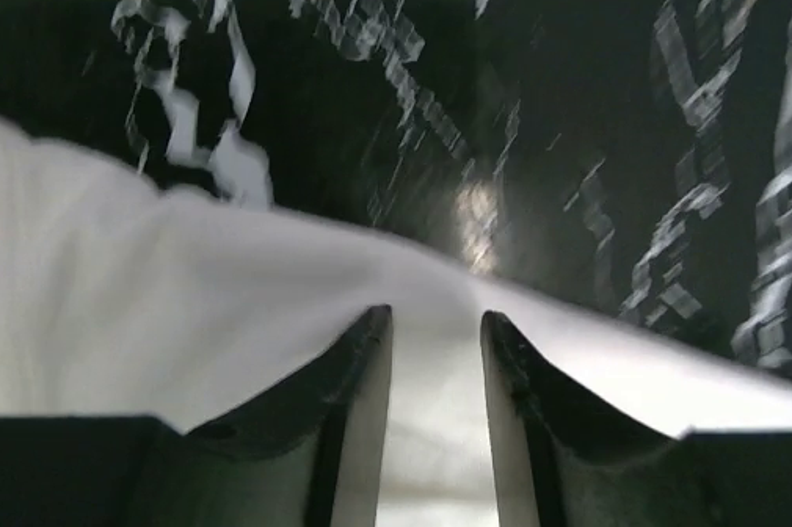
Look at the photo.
the white cloth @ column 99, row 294 horizontal side vs hand: Left
